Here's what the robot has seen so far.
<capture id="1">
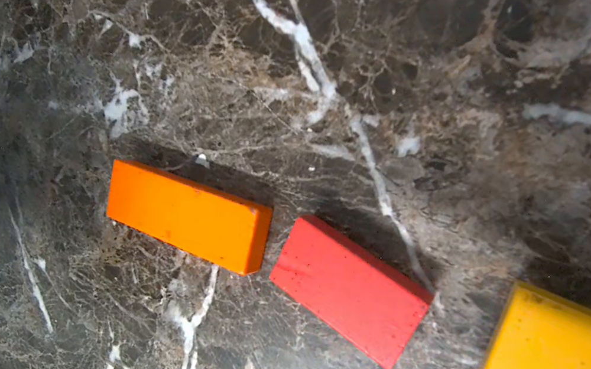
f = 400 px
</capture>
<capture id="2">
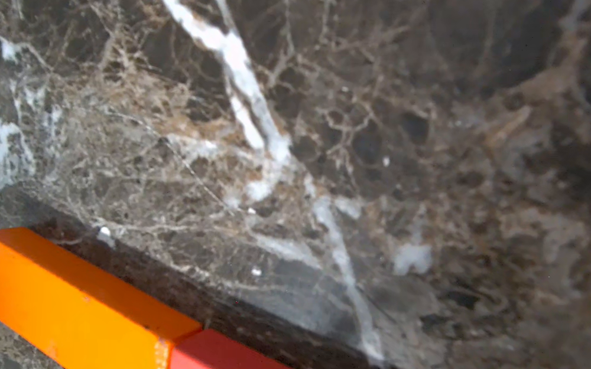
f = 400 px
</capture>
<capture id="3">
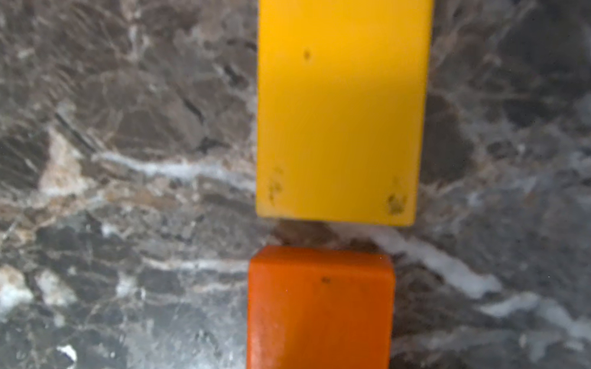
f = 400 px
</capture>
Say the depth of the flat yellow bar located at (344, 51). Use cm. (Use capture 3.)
7.0 cm
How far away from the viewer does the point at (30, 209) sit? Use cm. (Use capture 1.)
26.3 cm
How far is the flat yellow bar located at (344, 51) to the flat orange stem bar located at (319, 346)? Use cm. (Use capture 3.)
5.1 cm
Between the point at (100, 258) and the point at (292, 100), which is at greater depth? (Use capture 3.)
The point at (100, 258)
